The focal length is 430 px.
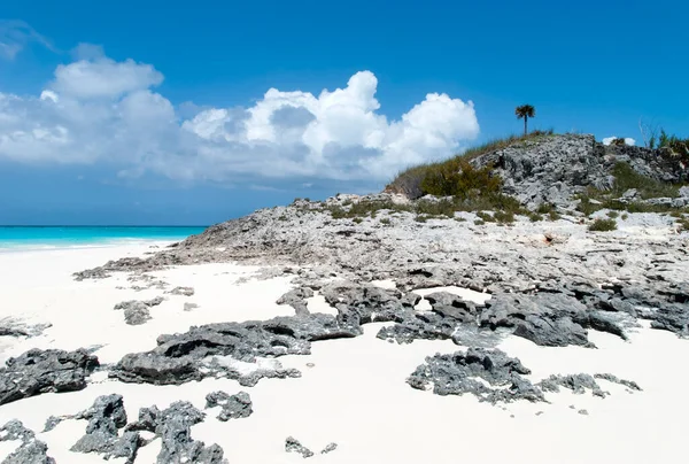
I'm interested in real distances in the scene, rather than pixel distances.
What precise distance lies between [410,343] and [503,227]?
45.5 feet

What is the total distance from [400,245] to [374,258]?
2033 mm

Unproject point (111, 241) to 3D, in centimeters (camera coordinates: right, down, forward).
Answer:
(-2099, 88, 3906)

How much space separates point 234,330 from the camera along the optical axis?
22.6 feet

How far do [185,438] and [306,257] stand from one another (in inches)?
466

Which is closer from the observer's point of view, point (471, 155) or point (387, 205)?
point (387, 205)

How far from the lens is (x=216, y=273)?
1350 centimetres

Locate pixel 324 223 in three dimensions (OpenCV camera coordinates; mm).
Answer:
(-958, -411, 20625)

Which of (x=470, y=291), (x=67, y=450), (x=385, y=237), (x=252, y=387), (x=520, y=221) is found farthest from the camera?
(x=520, y=221)

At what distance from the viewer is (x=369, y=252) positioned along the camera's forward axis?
1589 cm

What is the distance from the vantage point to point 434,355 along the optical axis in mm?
6238

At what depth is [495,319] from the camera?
25.4 feet

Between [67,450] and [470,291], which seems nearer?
[67,450]

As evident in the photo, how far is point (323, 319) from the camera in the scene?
753 centimetres

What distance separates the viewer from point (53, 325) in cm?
789

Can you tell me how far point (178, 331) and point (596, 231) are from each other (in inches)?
707

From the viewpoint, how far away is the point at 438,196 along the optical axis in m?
28.9

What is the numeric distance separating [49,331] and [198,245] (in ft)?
53.5

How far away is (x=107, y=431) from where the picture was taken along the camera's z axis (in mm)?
4105

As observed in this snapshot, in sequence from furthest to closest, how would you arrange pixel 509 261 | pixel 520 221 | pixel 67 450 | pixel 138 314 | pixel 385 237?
1. pixel 520 221
2. pixel 385 237
3. pixel 509 261
4. pixel 138 314
5. pixel 67 450

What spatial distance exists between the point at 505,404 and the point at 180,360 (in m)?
4.02

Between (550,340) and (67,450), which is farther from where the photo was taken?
(550,340)

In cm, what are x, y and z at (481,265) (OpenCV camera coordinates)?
(411, 101, 1295)
